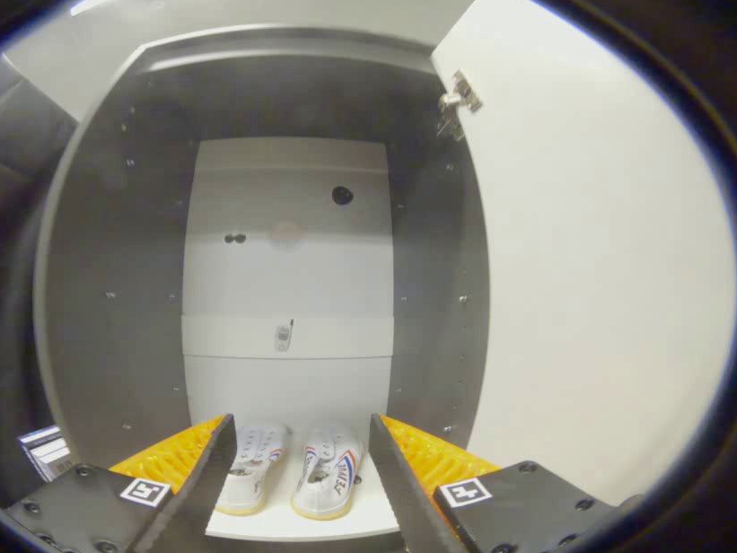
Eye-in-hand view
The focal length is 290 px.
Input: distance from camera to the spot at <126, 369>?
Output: Approximately 21.0 centimetres
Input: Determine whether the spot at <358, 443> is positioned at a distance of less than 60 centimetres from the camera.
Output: Yes
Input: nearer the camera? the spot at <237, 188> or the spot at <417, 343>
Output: The spot at <417, 343>
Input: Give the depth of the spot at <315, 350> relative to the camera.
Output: Approximately 44.5 centimetres
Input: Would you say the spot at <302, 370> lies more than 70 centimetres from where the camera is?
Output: No
